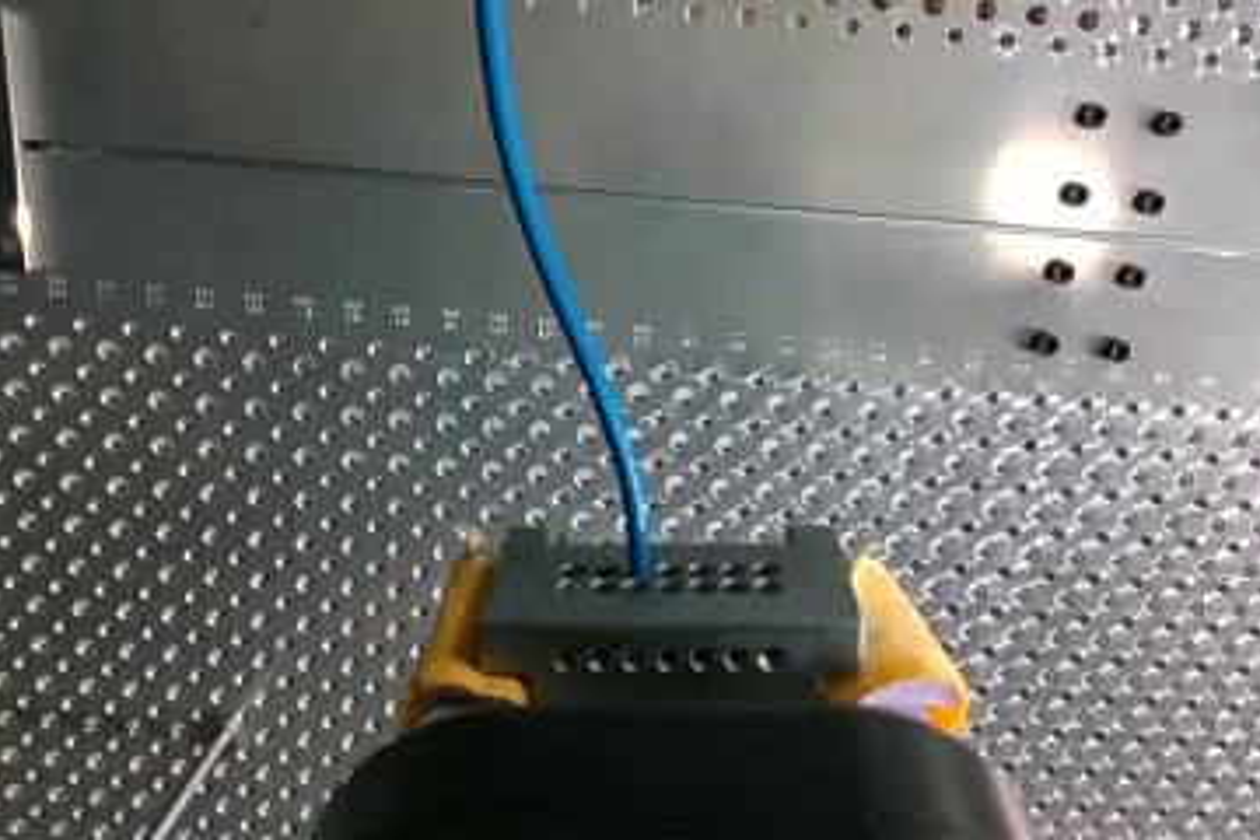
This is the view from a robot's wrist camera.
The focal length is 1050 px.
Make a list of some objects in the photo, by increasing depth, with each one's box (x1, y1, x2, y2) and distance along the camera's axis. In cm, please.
black screw: [1074, 102, 1110, 130]; 41.0 cm
black screw: [1148, 108, 1183, 136]; 41.4 cm
black screw: [1026, 329, 1060, 357]; 44.0 cm

